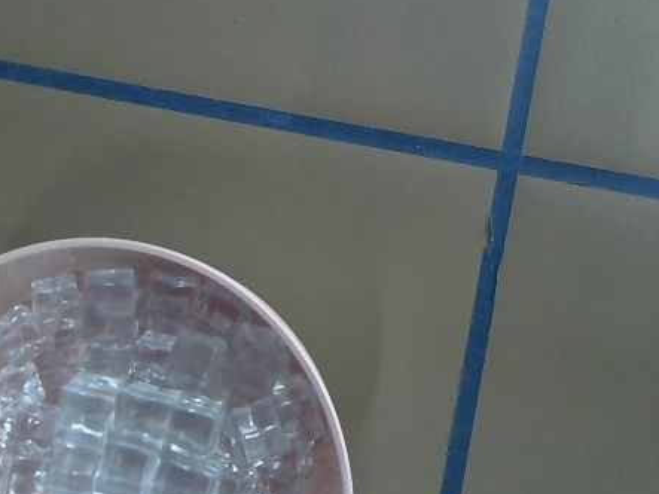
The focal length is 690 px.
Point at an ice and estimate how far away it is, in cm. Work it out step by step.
Pixel: (127, 469)
Opposite edges: (100, 464), (150, 479)
Span in the image = √((150 − 100)² + (479 − 464)²) = 52 px
Real span ≈ 2.3 cm
Depth = focal length × real span / span in the image = 690 × 2.3 / 52 = 30.5 cm
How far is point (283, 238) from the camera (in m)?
0.358
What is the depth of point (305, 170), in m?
0.360
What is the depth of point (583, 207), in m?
0.352
